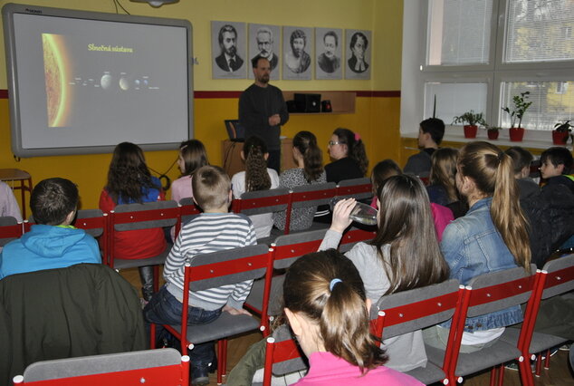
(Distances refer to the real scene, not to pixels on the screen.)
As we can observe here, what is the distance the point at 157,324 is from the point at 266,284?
64cm

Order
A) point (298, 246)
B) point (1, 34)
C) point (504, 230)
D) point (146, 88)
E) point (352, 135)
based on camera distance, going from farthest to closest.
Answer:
1. point (146, 88)
2. point (1, 34)
3. point (352, 135)
4. point (298, 246)
5. point (504, 230)

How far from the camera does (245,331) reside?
2432 mm

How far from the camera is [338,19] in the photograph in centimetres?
708

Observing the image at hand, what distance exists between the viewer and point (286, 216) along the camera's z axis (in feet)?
12.2

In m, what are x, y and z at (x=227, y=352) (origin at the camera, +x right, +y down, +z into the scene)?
(-0.34, 0.91, 3.13)

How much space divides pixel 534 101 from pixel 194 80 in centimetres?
392

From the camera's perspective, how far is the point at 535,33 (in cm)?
621

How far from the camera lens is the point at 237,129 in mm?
6258

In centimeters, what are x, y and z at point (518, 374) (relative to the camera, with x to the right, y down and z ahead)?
(122, 96, 291)

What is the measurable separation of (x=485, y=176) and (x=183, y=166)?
220cm

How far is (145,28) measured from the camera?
579cm

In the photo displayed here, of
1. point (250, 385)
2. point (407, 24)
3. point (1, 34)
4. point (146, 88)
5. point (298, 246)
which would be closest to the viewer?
point (250, 385)

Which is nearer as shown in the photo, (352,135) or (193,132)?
(352,135)

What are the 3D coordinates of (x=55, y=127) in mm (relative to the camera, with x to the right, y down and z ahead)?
(-2299, -652, 5457)

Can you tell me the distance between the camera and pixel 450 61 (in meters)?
7.18

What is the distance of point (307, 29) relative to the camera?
22.4 ft

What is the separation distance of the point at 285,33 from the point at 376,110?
1741 millimetres

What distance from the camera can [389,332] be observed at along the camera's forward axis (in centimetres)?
177

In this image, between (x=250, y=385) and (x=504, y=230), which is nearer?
(x=250, y=385)

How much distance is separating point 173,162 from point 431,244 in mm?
4712

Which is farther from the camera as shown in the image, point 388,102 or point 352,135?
point 388,102

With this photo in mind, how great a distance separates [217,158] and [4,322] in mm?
4877
